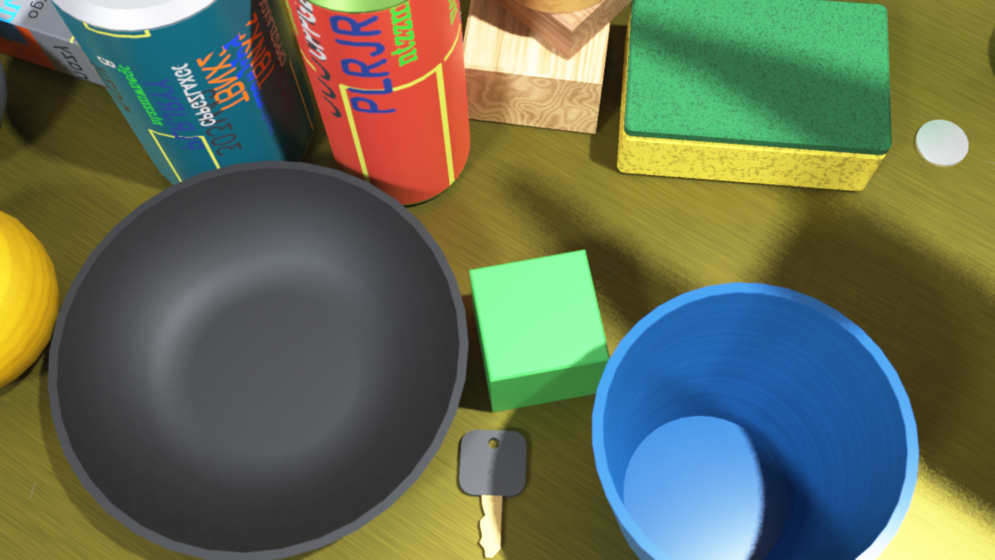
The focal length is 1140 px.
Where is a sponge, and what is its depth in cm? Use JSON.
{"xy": [756, 91], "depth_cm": 41.5}
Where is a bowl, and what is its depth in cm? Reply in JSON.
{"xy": [257, 361], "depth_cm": 41.4}
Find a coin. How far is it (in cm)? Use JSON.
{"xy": [941, 143], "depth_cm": 44.4}
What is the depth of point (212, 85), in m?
0.367
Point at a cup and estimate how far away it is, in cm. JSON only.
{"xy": [753, 431], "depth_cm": 39.9}
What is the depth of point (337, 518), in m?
0.373
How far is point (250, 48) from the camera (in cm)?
36.6
